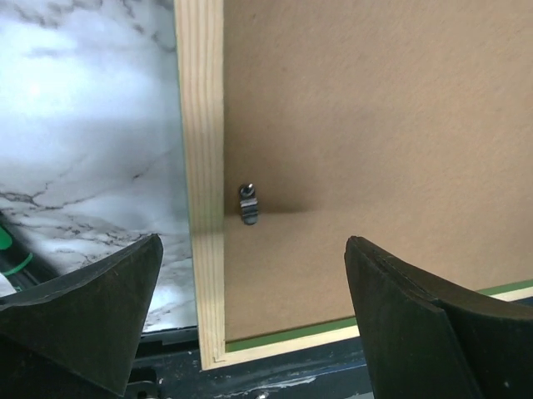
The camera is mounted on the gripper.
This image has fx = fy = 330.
Between the small metal clip and the brown backing board at [378, 124], my fingertips are closest to the small metal clip.
Compared with the jaws, the green strip at [22, 265] is off to the left.
The estimated depth of the green strip at [22, 265] from the camera is one hundred forty-one millimetres.
